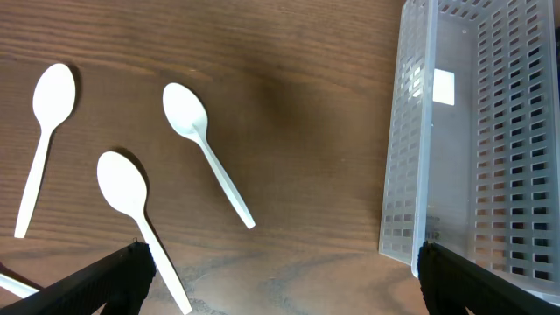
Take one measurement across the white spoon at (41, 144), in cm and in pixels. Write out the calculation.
Real size ≈ 17.2 cm
Edges: (19, 237), (62, 64)
Apparent size = sqrt((62 - 19)^2 + (237 - 64)^2) = 178 px
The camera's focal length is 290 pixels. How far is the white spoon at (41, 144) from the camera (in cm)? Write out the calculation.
Distance = focal length * real size / apparent size = 290 * 17.2 / 178 = 28.0 cm
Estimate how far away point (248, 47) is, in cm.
33.2
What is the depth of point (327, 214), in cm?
30.2
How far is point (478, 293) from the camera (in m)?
0.067
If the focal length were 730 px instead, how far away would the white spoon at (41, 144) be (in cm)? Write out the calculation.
Distance = focal length * real size / apparent size = 730 * 17.2 / 178 = 70.5 cm
